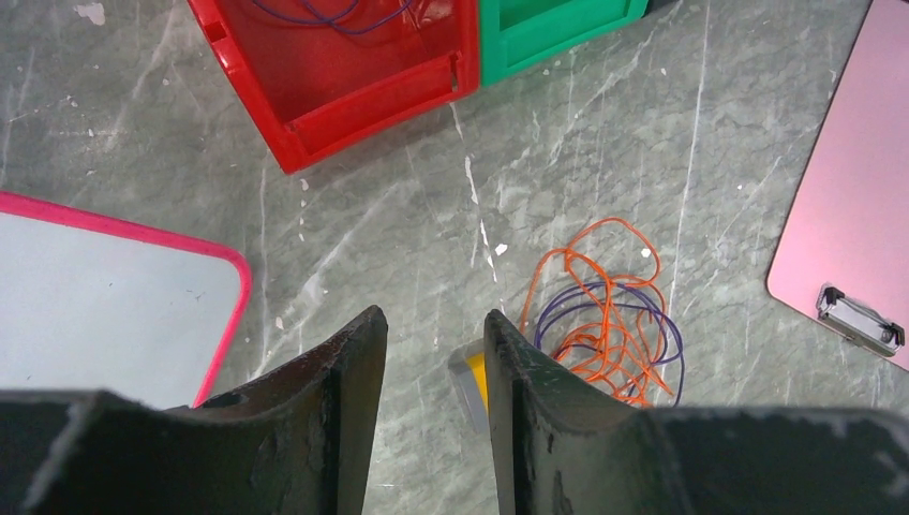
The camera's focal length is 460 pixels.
To place the pink clipboard located at (x=844, y=241) at the red bin located at (x=329, y=83), the robot would have to move it horizontally to the left in the image.
In image terms, the vertical direction the red bin located at (x=329, y=83) must move to reach the pink clipboard located at (x=844, y=241) is down.
